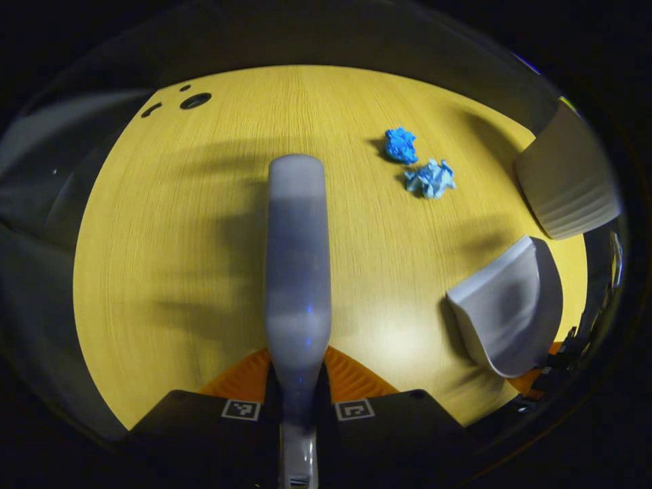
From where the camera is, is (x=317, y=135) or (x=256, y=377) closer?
(x=256, y=377)

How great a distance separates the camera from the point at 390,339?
0.568 ft

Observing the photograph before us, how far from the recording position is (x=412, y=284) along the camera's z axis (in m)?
0.189

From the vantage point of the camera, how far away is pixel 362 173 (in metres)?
0.216

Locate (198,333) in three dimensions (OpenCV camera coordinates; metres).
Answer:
(-0.111, 0.092, 0.154)

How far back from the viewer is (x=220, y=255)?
0.581 ft

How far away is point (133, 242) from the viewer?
0.169 metres

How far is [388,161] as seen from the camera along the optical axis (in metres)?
0.225

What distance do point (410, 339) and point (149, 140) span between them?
1.454 feet

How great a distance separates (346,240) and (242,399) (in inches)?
6.31

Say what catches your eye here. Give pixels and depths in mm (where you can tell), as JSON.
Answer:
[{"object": "bin", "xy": [570, 180]}, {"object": "dustpan", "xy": [505, 312]}, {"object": "broom", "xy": [298, 272], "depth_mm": 111}, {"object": "yellow wooden table", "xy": [169, 258], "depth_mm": 170}]

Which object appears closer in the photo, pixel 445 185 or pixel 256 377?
pixel 256 377

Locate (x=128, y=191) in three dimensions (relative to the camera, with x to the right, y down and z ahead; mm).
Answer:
(-249, -82, 184)

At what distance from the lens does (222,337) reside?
15.7 centimetres

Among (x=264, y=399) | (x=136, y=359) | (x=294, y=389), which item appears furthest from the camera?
(x=136, y=359)

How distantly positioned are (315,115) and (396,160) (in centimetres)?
12.4

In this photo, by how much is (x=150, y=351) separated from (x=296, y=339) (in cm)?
17.8

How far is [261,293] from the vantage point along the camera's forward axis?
6.77 inches
